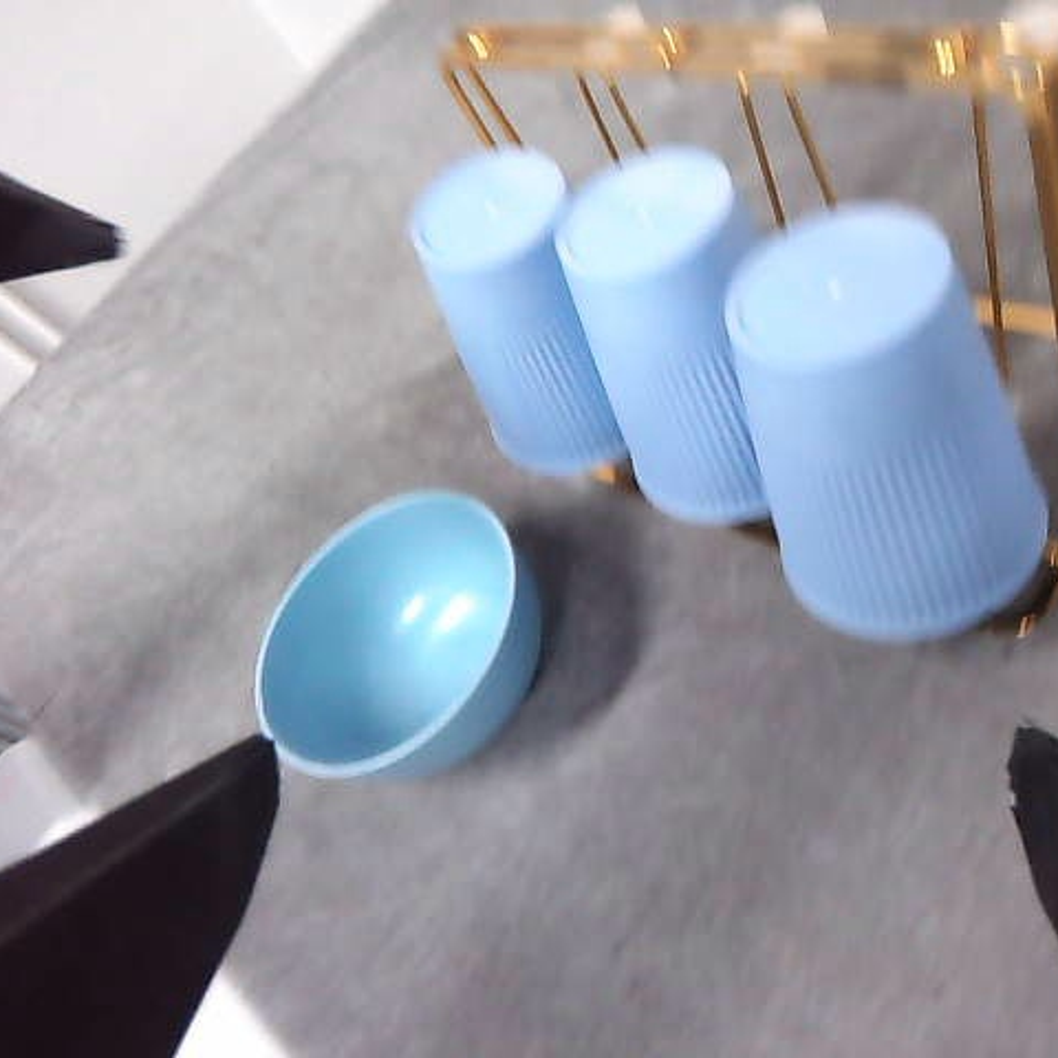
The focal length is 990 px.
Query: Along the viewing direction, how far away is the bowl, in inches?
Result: ~17 inches
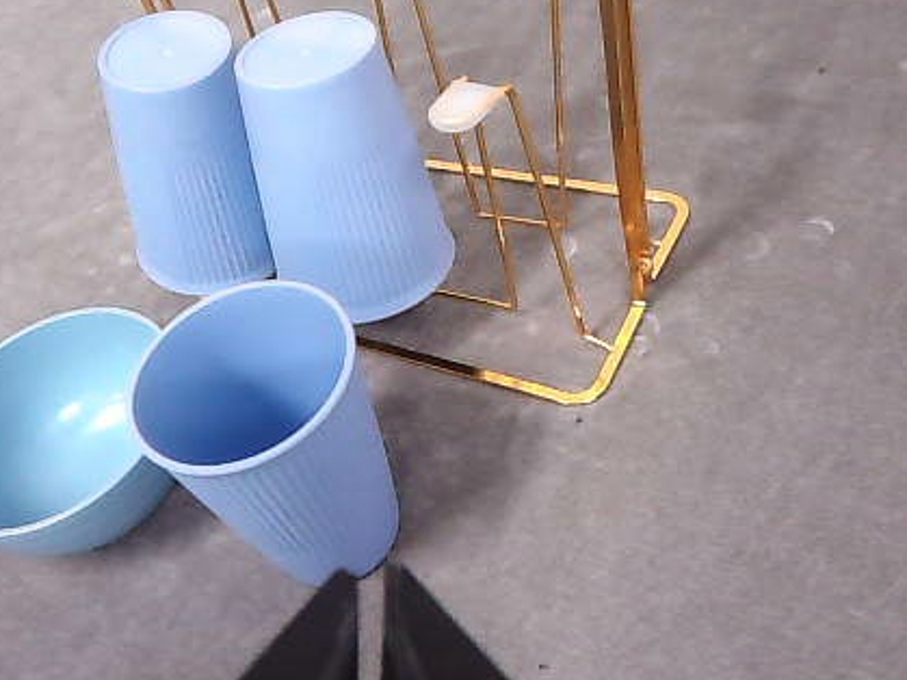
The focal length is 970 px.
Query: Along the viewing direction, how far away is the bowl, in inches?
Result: ~18 inches
